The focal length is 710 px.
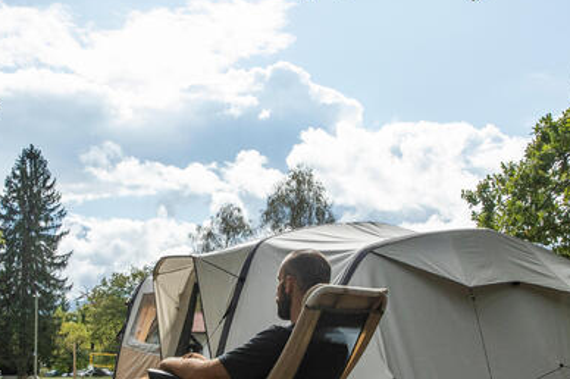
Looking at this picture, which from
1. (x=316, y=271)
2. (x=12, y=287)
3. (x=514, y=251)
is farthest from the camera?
(x=12, y=287)

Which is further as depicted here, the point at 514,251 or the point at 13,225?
the point at 13,225

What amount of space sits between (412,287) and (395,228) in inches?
48.9

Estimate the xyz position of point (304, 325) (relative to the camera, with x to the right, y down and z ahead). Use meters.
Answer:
(0.09, 0.61, 3.15)

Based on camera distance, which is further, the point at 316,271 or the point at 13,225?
the point at 13,225

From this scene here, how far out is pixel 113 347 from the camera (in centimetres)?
4674

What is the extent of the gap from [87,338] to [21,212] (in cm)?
1249

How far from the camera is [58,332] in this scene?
166ft

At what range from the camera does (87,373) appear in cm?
5143

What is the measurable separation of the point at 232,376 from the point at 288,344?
1.13 ft

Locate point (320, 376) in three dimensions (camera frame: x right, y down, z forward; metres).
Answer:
(0.17, 0.91, 3.38)

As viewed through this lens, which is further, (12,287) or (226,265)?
(12,287)

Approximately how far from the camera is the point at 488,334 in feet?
20.1

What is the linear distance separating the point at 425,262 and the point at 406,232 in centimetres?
69

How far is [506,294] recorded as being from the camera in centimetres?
637

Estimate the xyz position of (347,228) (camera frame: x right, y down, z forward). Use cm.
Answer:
(63, 41, 735)

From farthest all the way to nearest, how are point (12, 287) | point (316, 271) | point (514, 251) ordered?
1. point (12, 287)
2. point (514, 251)
3. point (316, 271)

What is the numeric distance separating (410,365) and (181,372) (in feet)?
9.77

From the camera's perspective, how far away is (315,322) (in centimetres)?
317

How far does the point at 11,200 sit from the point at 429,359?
50232mm

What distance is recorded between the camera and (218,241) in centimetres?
3917

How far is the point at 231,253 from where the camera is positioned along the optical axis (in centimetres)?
743

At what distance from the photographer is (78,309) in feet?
169
